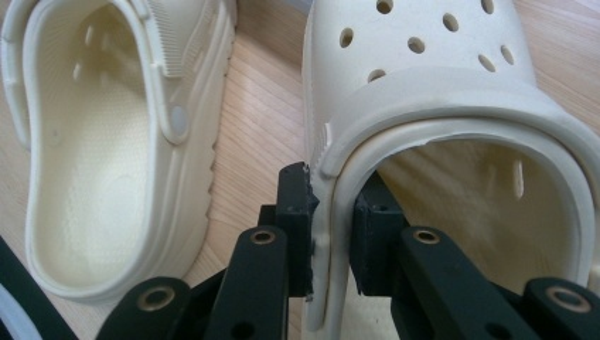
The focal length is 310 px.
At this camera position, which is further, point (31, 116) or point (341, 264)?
point (31, 116)

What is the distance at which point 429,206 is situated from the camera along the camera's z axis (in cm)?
17.9

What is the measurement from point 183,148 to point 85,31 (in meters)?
0.11

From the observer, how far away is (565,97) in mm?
200

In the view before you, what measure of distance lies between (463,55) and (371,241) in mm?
71

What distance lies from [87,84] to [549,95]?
12.21 inches

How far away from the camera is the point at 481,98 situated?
7.6cm

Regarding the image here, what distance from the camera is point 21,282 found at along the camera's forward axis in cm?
20.6

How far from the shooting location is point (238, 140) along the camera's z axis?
219mm

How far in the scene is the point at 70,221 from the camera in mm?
174

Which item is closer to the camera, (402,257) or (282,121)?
(402,257)

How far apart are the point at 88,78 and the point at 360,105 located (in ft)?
0.69

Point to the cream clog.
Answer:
(425,85)

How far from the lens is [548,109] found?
0.07 m

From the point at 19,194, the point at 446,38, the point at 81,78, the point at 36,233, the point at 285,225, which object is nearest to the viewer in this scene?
the point at 285,225

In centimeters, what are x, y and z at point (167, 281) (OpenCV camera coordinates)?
(-2.6, 2.2, 6.0)

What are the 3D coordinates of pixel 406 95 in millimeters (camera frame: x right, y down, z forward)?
(28, -19, 80)

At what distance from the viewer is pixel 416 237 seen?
7.1cm
